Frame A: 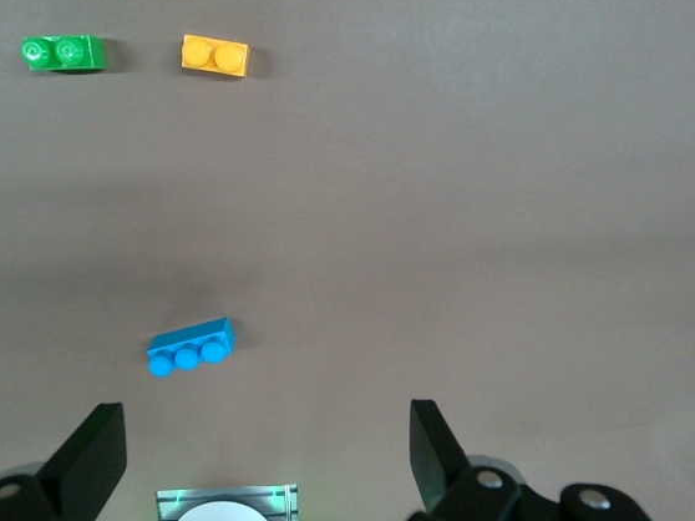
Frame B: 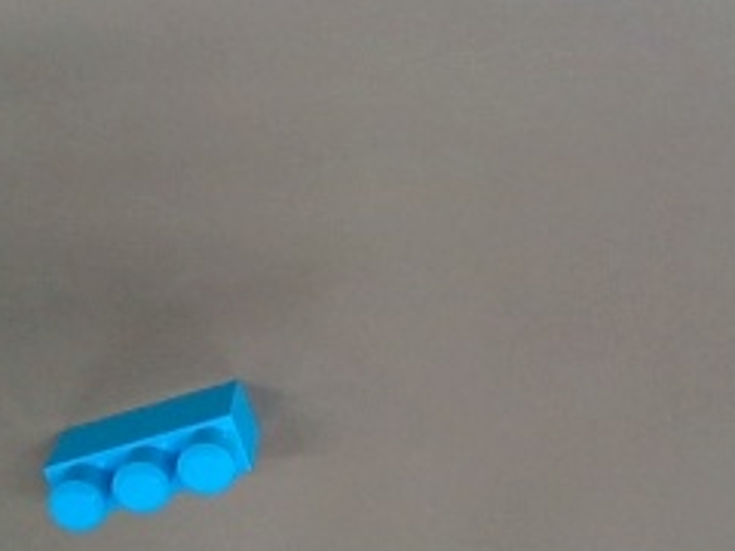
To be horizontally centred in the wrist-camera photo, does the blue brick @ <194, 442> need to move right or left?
right
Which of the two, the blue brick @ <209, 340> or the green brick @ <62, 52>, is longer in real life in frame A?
the blue brick
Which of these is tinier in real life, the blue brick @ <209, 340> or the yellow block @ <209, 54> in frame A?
the yellow block
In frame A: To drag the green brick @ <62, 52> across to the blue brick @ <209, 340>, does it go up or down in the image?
down
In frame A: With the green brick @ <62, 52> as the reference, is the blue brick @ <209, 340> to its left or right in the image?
right
